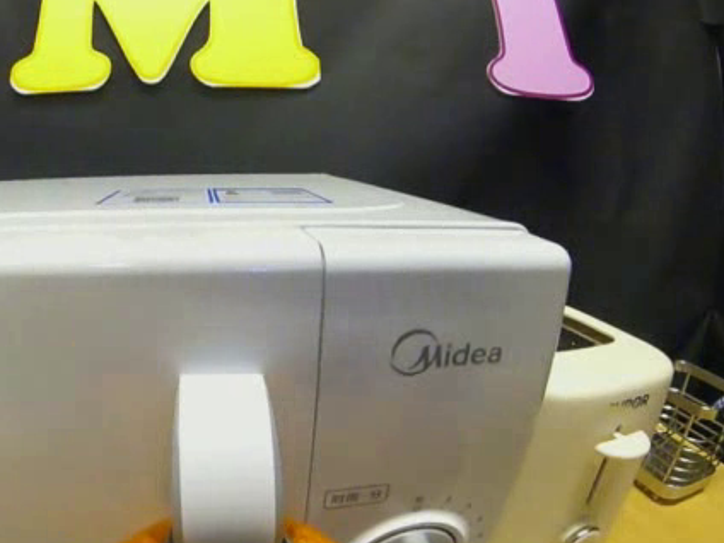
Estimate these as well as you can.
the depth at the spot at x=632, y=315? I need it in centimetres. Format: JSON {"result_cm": 74.6}
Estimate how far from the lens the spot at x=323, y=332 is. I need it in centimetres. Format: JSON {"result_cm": 12.2}
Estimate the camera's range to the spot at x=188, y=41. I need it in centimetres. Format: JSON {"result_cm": 51.8}
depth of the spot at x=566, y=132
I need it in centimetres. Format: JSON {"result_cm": 66.6}
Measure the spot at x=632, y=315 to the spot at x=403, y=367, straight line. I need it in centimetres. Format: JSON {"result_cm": 73.5}
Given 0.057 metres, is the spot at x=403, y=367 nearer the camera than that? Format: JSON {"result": false}
